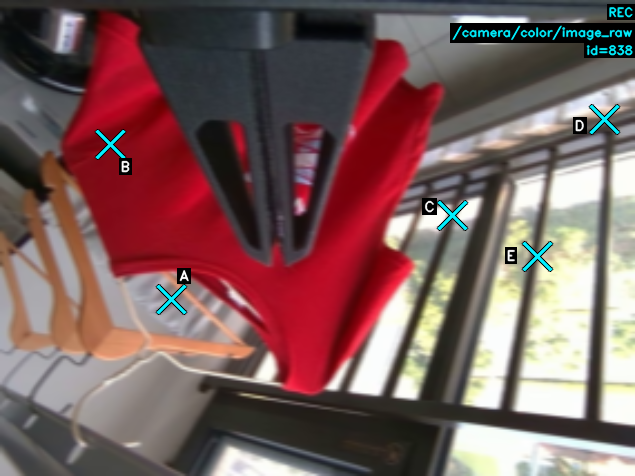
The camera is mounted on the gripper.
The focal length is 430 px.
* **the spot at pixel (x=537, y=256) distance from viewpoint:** 0.905 m
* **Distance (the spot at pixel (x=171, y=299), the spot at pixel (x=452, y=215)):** 0.809 m
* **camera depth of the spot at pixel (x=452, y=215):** 1.242 m
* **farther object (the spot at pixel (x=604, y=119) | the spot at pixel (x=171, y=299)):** The spot at pixel (x=604, y=119)
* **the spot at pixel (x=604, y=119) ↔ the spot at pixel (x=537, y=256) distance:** 0.403 m
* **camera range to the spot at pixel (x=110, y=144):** 0.530 m
